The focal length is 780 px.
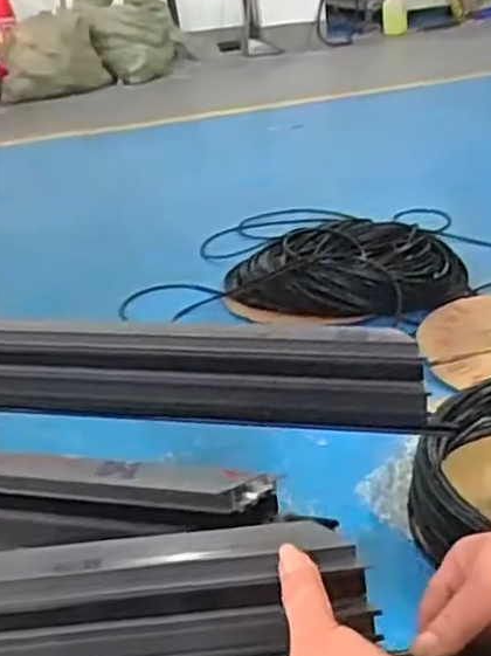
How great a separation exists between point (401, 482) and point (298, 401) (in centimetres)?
63.5

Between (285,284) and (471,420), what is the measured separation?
0.64m

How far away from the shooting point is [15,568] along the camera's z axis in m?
0.42

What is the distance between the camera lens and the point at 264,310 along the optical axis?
5.965 ft

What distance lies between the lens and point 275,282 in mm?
1806

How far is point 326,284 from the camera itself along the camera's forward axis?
5.714ft

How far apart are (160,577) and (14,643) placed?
3.57 inches

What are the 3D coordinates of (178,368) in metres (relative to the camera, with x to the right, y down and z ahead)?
(-0.054, 0.034, 0.653)

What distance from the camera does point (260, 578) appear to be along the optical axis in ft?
1.32

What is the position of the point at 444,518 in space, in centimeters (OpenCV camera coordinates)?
(27.8, 26.6, 105.9)

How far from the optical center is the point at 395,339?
599mm

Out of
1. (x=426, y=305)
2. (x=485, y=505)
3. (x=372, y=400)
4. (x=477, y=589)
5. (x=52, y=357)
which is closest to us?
(x=477, y=589)

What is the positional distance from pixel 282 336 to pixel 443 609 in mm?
273

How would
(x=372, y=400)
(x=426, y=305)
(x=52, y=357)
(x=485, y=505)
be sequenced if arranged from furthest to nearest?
(x=426, y=305) → (x=485, y=505) → (x=52, y=357) → (x=372, y=400)

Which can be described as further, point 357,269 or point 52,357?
point 357,269

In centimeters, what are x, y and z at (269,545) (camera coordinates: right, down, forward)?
(1.3, 11.5, 40.8)

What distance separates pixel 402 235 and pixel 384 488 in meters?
0.87

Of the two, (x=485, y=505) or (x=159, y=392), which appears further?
(x=485, y=505)

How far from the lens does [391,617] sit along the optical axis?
40.26 inches

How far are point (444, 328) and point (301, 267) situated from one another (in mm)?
385

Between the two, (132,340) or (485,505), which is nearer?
(132,340)

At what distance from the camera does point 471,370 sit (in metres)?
1.50

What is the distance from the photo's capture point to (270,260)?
6.320ft
